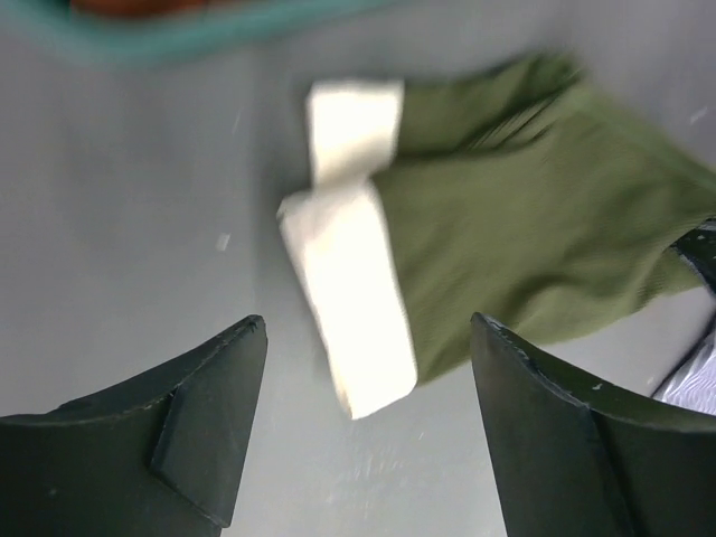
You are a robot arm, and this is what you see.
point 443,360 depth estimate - 23.8 centimeters
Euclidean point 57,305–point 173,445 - 13.1 centimeters
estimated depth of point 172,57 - 16.4 centimeters
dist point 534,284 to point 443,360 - 6.4 centimeters
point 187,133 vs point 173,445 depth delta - 9.2 centimeters
